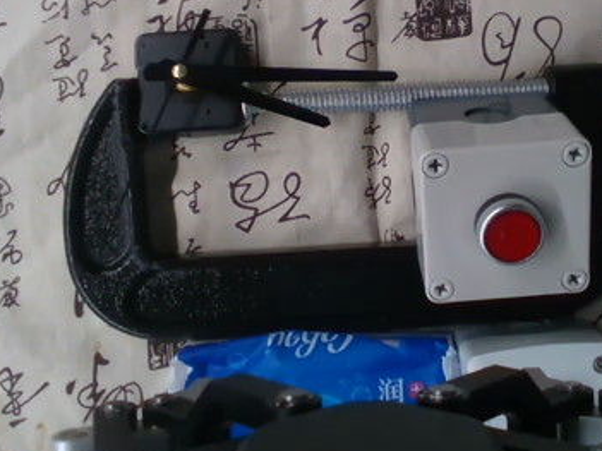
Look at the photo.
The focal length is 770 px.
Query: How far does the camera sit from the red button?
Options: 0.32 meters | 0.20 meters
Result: 0.32 meters
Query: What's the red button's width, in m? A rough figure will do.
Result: 0.02 meters.
